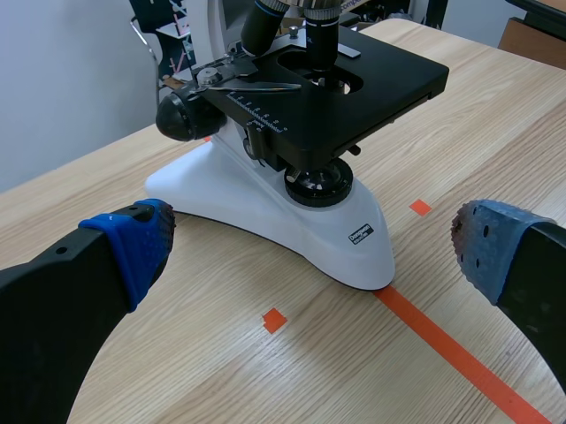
point-to-point distance the surface at (450, 222)–the surface at (414, 127):
18.3 cm
point-to-point distance the surface at (341, 337)–the surface at (350, 405):
5.6 cm
point-to-point distance the surface at (172, 152)–the surface at (40, 185):
18.9 cm
farther from lens, the surface at (46, 43) or the surface at (450, 222):
the surface at (46, 43)
sensor-to-surface at (172, 152) distance:
51.5 cm
